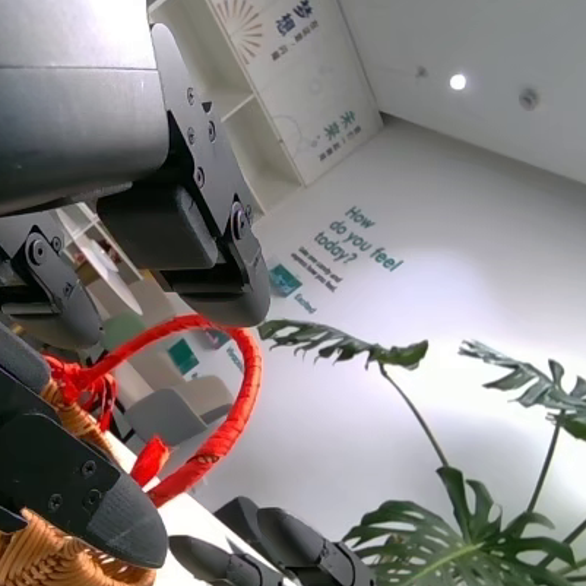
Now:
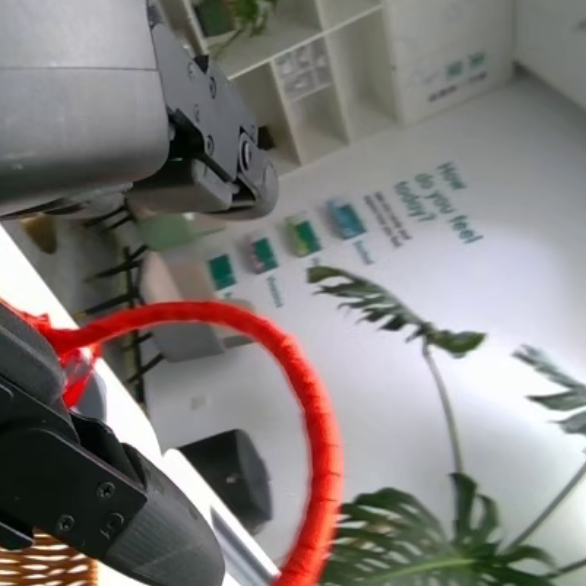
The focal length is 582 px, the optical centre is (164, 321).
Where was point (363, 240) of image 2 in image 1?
[301, 292]
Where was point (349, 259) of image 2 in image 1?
[294, 312]
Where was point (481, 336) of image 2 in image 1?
[425, 344]
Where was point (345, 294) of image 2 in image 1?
[297, 340]
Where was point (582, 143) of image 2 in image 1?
[457, 163]
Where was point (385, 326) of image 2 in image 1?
[339, 358]
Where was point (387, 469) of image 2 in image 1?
[389, 494]
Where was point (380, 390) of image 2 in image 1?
[359, 423]
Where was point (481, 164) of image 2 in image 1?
[381, 201]
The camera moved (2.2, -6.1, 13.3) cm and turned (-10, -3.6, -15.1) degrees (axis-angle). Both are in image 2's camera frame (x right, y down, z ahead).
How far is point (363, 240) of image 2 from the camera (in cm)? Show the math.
Match in image 1: (301, 292)
Lens distortion: small
Without the rotation = (301, 292) rotated by (10, 3.6, 15.1) degrees = (359, 231)
Parallax in y = 231 - 240 = -9 px, too small to triangulate
Depth by eye ~ 335.9 cm
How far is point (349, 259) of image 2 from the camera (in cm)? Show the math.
Match in image 1: (294, 312)
Lens distortion: small
Without the rotation = (294, 312) rotated by (10, 3.6, 15.1) degrees = (346, 250)
Parallax in y = 250 - 259 = -9 px, too small to triangulate
Depth by eye ~ 332.5 cm
